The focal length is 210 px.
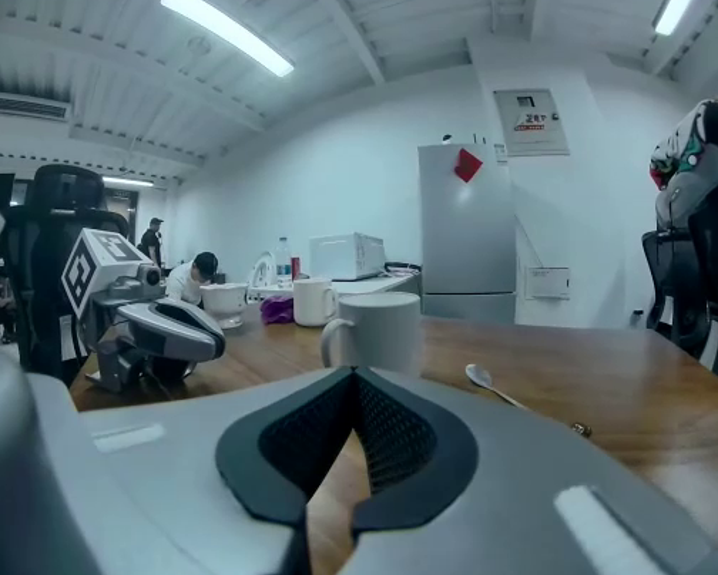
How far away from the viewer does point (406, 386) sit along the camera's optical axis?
0.292 feet

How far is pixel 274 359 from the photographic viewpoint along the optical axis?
0.286 metres

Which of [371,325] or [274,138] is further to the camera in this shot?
[274,138]

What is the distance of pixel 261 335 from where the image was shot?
1.268 ft

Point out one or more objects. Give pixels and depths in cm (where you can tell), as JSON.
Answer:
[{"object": "white ceramic mug", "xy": [381, 330], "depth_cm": 17.9}, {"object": "brown wooden table", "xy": [643, 389]}]

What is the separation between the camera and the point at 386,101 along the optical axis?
4.947 feet

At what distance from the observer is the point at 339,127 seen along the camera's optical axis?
173.8 centimetres

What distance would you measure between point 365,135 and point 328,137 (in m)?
0.412

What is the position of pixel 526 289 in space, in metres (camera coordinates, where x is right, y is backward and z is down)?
(1.027, -1.137, 0.029)

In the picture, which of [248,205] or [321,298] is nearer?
[321,298]

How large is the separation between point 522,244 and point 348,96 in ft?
6.733

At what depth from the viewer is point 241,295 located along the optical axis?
42.4 centimetres

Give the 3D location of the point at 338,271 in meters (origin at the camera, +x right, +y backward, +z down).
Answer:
(-0.111, -1.146, -0.087)

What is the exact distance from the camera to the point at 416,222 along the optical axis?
1.541 m

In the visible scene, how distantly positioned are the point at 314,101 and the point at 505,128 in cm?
195.0

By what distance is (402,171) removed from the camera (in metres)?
1.531

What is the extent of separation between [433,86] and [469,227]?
54.53 inches

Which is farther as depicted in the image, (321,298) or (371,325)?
(321,298)
